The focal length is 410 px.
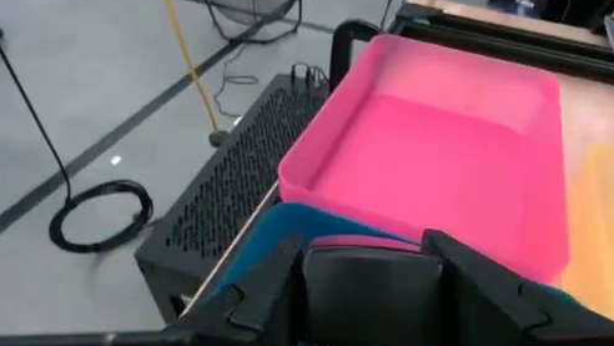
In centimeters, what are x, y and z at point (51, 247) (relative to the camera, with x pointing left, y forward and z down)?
(80.0, 128.8, 23.5)

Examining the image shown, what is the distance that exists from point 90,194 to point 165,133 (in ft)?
2.133

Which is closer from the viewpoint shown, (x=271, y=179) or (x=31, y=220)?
(x=271, y=179)

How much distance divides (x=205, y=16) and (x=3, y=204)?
171.2 centimetres

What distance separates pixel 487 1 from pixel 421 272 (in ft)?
10.675

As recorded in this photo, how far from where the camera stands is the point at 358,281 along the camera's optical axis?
0.259 ft

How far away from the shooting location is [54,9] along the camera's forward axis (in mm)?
2657

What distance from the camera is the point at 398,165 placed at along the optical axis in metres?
0.377

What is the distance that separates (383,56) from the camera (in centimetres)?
44.6

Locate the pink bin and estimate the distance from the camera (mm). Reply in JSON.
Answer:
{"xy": [443, 158], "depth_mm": 386}

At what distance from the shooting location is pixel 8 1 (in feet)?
8.907

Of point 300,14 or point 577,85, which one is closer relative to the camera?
point 577,85

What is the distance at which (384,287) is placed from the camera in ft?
0.259

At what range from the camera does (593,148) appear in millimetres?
303

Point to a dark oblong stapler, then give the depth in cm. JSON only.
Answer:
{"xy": [370, 294], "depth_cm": 7.9}

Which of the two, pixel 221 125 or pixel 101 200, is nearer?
pixel 101 200

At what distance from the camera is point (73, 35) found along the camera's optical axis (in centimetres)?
239.4

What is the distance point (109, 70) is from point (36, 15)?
0.916 m

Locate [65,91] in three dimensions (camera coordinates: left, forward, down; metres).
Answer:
(1.159, 1.971, -0.389)
